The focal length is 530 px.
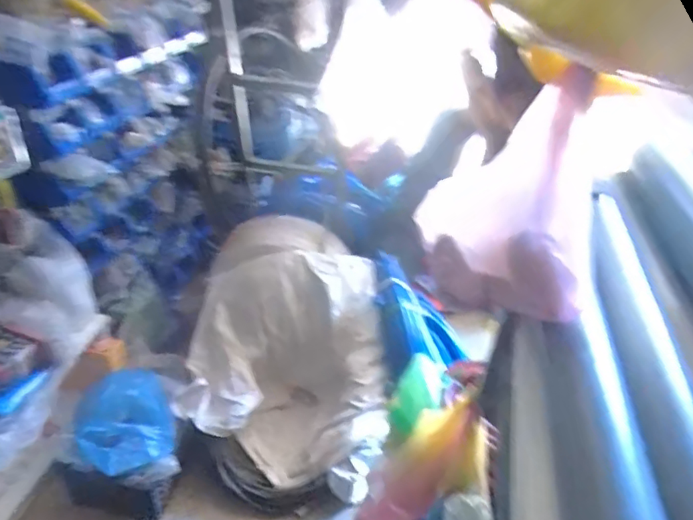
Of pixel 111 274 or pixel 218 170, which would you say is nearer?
pixel 111 274

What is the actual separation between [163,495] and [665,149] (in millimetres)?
1611

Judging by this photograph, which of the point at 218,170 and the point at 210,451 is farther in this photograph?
the point at 218,170

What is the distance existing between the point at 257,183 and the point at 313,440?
3.946 ft

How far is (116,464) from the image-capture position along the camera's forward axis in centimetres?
149.4

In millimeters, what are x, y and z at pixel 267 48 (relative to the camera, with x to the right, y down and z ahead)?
(-393, -1050, 2606)

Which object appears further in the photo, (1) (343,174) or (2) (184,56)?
(1) (343,174)

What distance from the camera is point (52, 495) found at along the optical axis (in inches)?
62.33

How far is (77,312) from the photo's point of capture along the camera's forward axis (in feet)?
5.369

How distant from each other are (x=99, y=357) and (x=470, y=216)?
4.547 ft

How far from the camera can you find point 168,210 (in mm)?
2175

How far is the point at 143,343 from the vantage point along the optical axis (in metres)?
1.947

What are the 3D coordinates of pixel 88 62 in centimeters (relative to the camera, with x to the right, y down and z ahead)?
(-78.8, -60.5, 160.6)

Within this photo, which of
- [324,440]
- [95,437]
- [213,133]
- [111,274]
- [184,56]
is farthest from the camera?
[213,133]

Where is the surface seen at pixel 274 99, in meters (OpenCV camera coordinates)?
(-0.338, -0.753, 2.471)

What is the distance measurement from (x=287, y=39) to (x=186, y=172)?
33.92 inches

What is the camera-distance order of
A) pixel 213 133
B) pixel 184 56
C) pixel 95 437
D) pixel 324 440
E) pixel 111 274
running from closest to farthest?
pixel 95 437 → pixel 324 440 → pixel 111 274 → pixel 184 56 → pixel 213 133

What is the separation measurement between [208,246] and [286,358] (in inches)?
30.74

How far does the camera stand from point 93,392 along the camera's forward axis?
1551 millimetres

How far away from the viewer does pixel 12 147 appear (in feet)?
4.313

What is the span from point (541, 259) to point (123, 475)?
53.01 inches

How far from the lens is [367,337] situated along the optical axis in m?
1.805

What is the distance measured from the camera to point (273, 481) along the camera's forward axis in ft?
5.398
